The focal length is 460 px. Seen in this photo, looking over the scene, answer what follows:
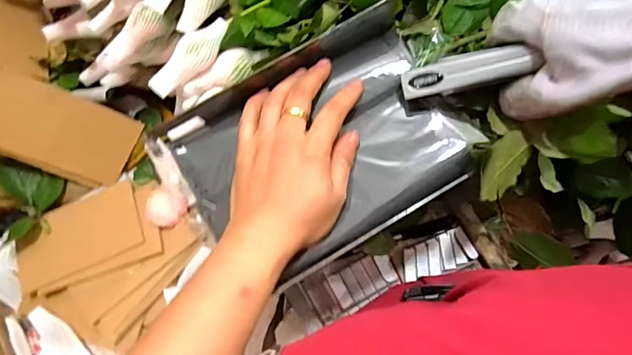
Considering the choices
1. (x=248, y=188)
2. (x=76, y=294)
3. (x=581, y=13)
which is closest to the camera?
(x=581, y=13)

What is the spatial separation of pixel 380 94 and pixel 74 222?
385 mm

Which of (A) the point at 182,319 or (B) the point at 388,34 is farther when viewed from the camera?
(B) the point at 388,34

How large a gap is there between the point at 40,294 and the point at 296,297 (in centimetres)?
27.9

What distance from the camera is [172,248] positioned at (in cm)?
51.6

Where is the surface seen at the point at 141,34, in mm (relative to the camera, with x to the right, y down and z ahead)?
(-164, -134, 435)

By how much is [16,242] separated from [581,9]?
0.589 meters

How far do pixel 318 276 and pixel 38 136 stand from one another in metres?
0.339

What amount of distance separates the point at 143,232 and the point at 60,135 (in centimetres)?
14.3

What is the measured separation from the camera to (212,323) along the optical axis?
0.291 meters

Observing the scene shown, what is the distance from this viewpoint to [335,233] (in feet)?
1.212

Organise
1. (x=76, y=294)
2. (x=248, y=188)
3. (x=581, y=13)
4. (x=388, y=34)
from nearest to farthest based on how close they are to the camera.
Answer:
(x=581, y=13), (x=248, y=188), (x=388, y=34), (x=76, y=294)

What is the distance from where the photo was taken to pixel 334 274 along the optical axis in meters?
0.505

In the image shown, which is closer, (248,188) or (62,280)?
(248,188)

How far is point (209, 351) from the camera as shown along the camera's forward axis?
286 millimetres

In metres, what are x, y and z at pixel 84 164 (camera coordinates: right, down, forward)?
(-0.264, -0.015, 0.536)

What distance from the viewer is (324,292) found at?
19.83 inches

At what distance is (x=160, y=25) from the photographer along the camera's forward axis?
433 millimetres

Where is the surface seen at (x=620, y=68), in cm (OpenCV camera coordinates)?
(18.0, -6.4, 26.1)

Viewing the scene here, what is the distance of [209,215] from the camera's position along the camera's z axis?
0.382 m

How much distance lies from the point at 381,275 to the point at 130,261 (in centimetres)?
27.2

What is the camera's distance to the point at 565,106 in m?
0.290

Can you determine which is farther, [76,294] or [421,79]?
[76,294]
